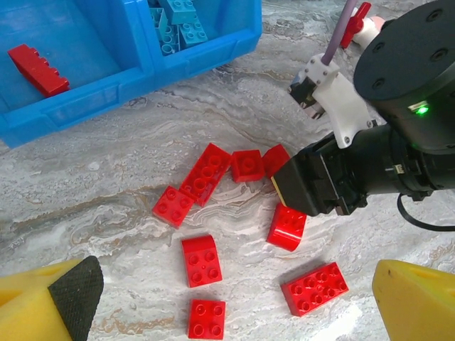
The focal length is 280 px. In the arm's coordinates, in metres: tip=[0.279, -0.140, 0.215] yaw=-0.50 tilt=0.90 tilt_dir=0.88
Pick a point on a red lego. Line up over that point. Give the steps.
Red lego: at (318, 287)
Spot straight below the gripper: (188, 290)
Offset right in the picture ≈ 0.131 m
Offset up in the picture ≈ 0.002 m
Picture right, in the arm's axes = (cos(yaw), sin(yaw)) = (cos(-0.50), sin(-0.50)) = (0.878, -0.479)
Picture up, in the arm's axes = (-sin(yaw), cos(yaw)) = (0.479, 0.878)
Move = offset right × picture right + offset up × picture up = 0.131 × (0.878, -0.479) + 0.002 × (0.479, 0.878) = (0.116, -0.061) m
Target = tip + move = (0.279, -0.140) + (0.116, -0.061) = (0.395, -0.201) m
Length of the move = √(0.116² + (-0.061)²) = 0.131 m
Lined up before moving (within 0.02 m)? 0.131 ≥ 0.02, so no
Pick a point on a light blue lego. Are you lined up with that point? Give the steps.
Light blue lego: at (192, 33)
Spot straight below the gripper: (188, 290)
Offset right in the picture ≈ -0.017 m
Offset up in the picture ≈ 0.306 m
Picture right, in the arm's axes = (cos(yaw), sin(yaw)) = (cos(-0.50), sin(-0.50)) = (0.878, -0.479)
Picture up, in the arm's axes = (-sin(yaw), cos(yaw)) = (0.479, 0.878)
Move = offset right × picture right + offset up × picture up = -0.017 × (0.878, -0.479) + 0.306 × (0.479, 0.878) = (0.132, 0.277) m
Target = tip + move = (0.279, -0.140) + (0.132, 0.277) = (0.411, 0.137) m
Length of the move = √(0.132² + 0.277²) = 0.307 m
Lined up (within 0.02 m)? 0.307 ≥ 0.02, so no
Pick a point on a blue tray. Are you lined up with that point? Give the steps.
Blue tray: at (102, 42)
Spot straight below the gripper: (188, 290)
Offset right in the picture ≈ -0.128 m
Offset up in the picture ≈ 0.287 m
Picture right, in the arm's axes = (cos(yaw), sin(yaw)) = (cos(-0.50), sin(-0.50)) = (0.878, -0.479)
Picture up, in the arm's axes = (-sin(yaw), cos(yaw)) = (0.479, 0.878)
Move = offset right × picture right + offset up × picture up = -0.128 × (0.878, -0.479) + 0.287 × (0.479, 0.878) = (0.025, 0.313) m
Target = tip + move = (0.279, -0.140) + (0.025, 0.313) = (0.304, 0.173) m
Length of the move = √(0.025² + 0.313²) = 0.314 m
Lined up (within 0.02 m)? 0.314 ≥ 0.02, so no
